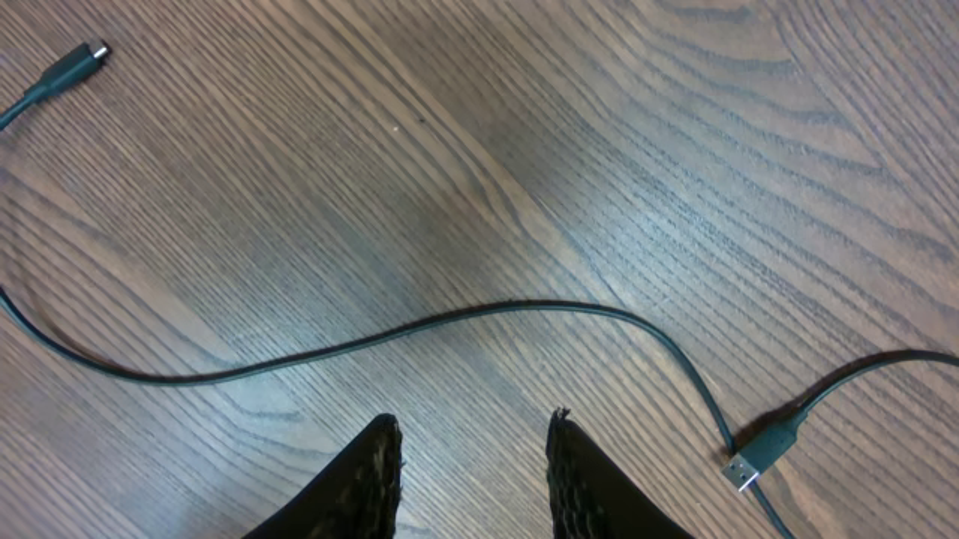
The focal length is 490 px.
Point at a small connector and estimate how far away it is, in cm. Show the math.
Location: (773, 440)
Edge pixels: (731, 482), (797, 416)
Span in the image = sqrt((797 - 731)^2 + (482 - 416)^2) = 93 px
Real span: about 4.5 cm
Depth = focal length * real span / span in the image = 490 * 4.5 / 93 = 23.7 cm
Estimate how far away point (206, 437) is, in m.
0.259
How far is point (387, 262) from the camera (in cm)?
23.6
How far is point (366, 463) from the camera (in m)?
0.072
